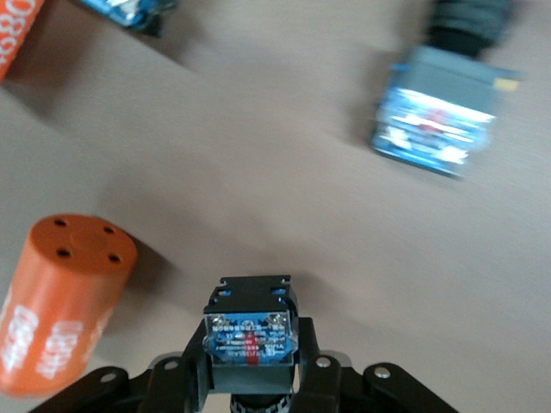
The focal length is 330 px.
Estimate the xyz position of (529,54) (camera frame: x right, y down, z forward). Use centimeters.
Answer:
(10.1, -6.3, 13.4)

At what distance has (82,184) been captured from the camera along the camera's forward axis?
16.7cm

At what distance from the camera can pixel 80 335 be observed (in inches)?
6.06

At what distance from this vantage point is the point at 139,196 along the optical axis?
16.7 centimetres

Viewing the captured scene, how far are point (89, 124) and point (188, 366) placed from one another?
119 mm

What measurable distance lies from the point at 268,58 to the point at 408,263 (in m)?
0.12

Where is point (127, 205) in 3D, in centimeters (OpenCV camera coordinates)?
(-7.6, -0.3, 16.9)

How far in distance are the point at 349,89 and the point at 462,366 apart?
159 mm

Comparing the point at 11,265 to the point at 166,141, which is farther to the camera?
the point at 11,265

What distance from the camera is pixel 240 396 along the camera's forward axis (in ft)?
0.45

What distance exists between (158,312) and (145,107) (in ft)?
0.36

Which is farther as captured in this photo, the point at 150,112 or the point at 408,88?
the point at 150,112

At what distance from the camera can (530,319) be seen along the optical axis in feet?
0.55

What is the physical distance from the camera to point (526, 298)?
0.17 meters

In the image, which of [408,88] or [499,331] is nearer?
[408,88]

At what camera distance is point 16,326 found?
0.14 m

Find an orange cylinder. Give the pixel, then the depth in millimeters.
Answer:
(65, 301), 141 millimeters

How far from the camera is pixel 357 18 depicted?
13.4 cm
